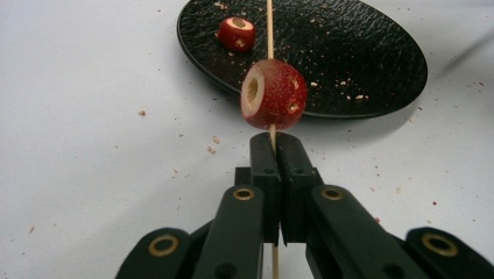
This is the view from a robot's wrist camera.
Question: Calculate the distance from the plate near 355,55 to the small round red fruit near 273,97. (Unit: mm) Digits only.
Answer: 178

Question: Could you tell me the width of the small round red fruit near 273,97 in mm? Digits only.
Answer: 24

